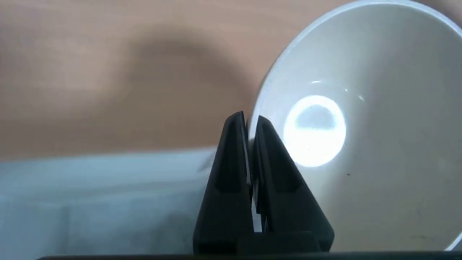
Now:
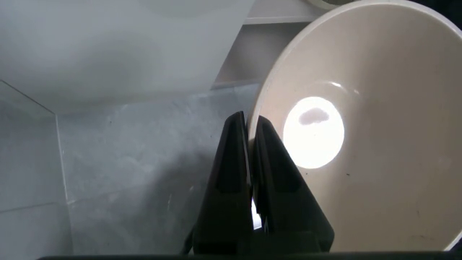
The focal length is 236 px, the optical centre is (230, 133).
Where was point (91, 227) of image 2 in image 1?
out of view
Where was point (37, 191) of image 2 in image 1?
out of view
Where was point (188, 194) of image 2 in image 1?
out of view
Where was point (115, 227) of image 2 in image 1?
out of view
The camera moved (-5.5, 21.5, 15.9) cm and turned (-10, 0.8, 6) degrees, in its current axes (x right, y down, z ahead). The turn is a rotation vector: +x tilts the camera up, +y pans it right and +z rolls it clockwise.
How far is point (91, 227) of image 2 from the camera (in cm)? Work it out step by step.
Same point in image 1: out of view, so can't triangulate
Estimated depth: about 63.6 cm
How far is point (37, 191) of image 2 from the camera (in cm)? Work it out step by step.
Same point in image 1: out of view, so can't triangulate
Estimated depth: about 49.9 cm
